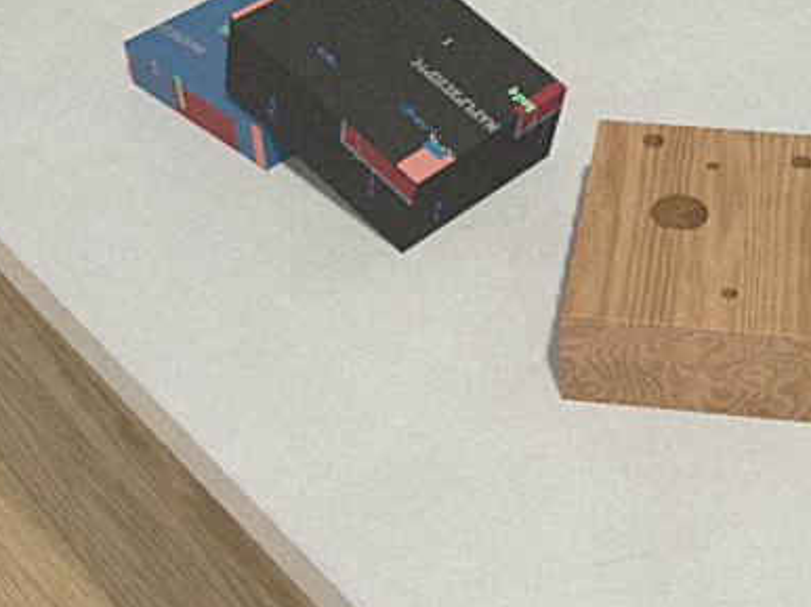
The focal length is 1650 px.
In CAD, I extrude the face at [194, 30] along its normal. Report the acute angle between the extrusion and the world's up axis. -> roughly 0°
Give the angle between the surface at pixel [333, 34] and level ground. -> roughly 15°
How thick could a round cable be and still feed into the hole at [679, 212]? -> roughly 0.02 meters
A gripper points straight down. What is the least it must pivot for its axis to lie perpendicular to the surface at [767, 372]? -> roughly 90°
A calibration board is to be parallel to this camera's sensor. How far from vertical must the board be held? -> roughly 43°
